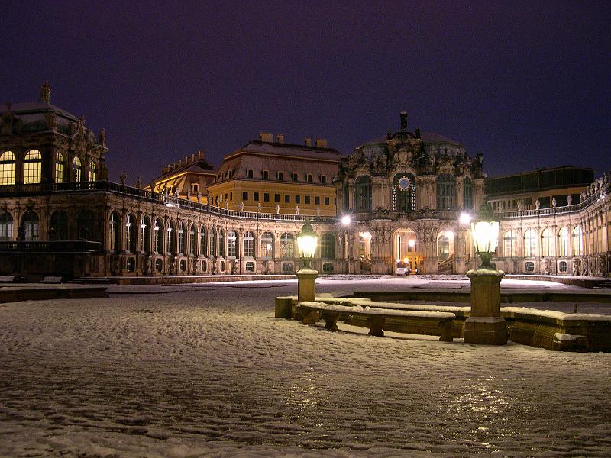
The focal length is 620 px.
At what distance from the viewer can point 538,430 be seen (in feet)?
24.8

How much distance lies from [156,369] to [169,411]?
3.32 metres

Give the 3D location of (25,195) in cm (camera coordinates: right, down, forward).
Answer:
(-2782, -330, 6194)

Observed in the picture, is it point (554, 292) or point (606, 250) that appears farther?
point (606, 250)

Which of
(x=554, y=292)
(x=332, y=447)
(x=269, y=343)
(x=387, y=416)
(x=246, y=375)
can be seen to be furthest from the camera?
(x=554, y=292)

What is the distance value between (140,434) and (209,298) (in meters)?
25.8

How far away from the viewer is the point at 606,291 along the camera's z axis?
1423 inches

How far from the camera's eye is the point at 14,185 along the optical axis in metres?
63.6

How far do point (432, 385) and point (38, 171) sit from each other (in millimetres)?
62368

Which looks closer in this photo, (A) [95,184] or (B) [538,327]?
(B) [538,327]

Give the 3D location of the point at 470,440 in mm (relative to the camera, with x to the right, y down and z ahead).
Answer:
(1896, 2442, 7180)

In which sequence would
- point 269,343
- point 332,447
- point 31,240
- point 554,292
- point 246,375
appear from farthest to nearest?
point 31,240 → point 554,292 → point 269,343 → point 246,375 → point 332,447

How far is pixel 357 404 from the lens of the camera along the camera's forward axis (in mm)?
8938

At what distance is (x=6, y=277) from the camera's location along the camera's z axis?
163ft

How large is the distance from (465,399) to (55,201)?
189ft

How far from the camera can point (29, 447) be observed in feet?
22.3

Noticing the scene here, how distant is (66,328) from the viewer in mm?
18125

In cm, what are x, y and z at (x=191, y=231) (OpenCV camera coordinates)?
(-1360, 32, 7425)

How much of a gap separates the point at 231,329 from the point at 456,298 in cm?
1618

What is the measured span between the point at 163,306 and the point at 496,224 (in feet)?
50.3

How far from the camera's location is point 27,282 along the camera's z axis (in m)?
46.0

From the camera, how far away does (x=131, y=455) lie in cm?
661

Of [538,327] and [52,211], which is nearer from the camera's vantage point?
[538,327]
